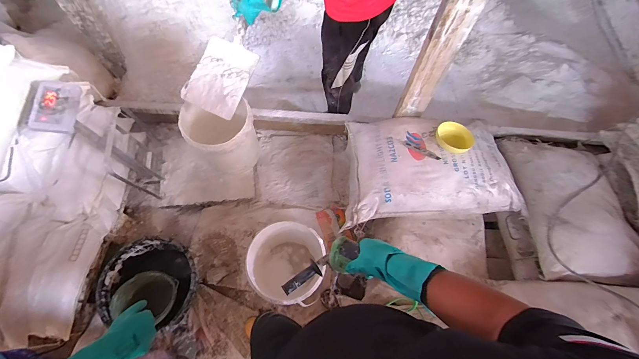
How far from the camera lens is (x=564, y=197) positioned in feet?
4.162

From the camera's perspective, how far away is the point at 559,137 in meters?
1.511

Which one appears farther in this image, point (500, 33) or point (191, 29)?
point (500, 33)

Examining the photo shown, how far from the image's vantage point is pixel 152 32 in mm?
1556

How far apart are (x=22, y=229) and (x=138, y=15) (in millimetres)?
1229

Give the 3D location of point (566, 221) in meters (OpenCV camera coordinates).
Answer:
(1.026, 0.176, 1.183)

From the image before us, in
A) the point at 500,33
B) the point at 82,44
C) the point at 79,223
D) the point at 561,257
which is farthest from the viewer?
the point at 500,33

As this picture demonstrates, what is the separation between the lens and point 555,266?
45.40 inches

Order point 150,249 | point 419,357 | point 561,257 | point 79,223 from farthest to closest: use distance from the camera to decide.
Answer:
point 150,249 → point 79,223 → point 561,257 → point 419,357

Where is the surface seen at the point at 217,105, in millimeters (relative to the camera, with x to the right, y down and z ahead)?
(-428, -310, 1189)

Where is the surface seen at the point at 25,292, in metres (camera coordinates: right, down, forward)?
(-1.065, 0.408, 1.032)

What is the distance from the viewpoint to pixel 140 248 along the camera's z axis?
1381 mm

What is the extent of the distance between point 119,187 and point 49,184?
0.928 feet

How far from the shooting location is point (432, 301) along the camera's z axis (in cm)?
52.1

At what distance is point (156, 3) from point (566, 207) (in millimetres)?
2284

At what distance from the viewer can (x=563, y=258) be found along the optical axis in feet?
3.706

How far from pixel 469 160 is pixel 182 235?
1446 mm

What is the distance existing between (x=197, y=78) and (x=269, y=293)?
977 mm

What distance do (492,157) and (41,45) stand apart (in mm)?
2048

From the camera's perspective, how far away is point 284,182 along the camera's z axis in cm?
162.9

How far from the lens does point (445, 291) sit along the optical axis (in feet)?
1.663

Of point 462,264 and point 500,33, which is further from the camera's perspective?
point 500,33

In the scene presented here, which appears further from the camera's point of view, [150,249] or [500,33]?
[500,33]
